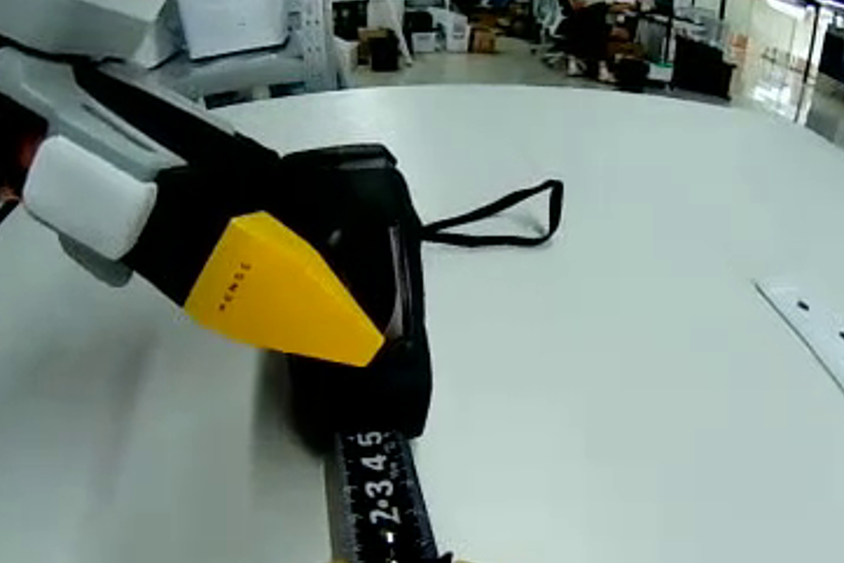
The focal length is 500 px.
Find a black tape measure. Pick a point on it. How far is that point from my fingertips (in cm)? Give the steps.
Where the fingertips would meet: at (418, 557), depth ≈ 12.5 cm
Black tape measure: at (386, 543), depth ≈ 11.6 cm
Forward = object depth - fingertip depth = 11.6 - 12.5 = -0.9 cm
Right of the fingertips ≈ -0.8 cm
Down from the fingertips ≈ -0.9 cm
Distance = √(forward² + right² + down²) = √((-0.9)² + (-0.8)² + (-0.9)²) = 1.5 cm
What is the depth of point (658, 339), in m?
0.208
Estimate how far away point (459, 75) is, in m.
3.473
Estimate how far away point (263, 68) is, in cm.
92.8
